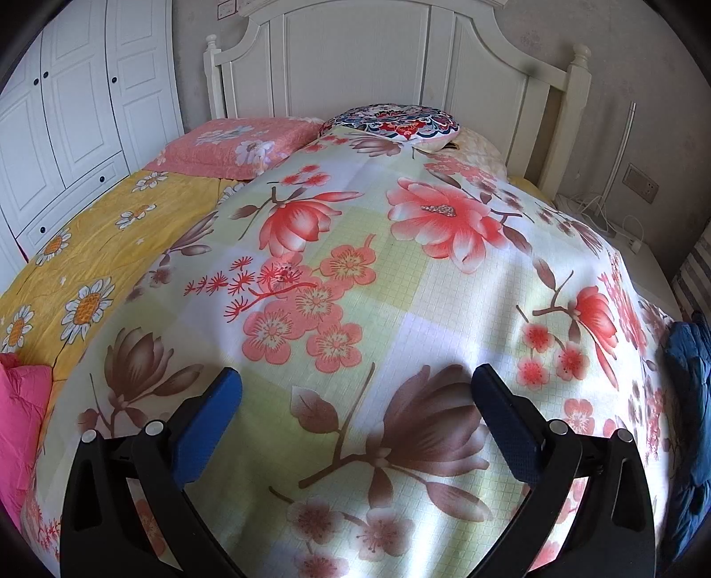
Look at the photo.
Camera-to-pixel (477,102) range, in m? Number only. -> 0.635
At what distance from the camera does the floral bedsheet at (355,248) appear, in m? Number only. -> 0.140
what depth is pixel (386,478) at
Measure in m. Number only. -> 0.076
Measure how far pixel (477,102) and the floral bedsheet at (355,248) are from each other. Measure in m. Number only. -> 0.837
What's the camera depth reading for pixel (244,178), in m? Number only. -> 0.670
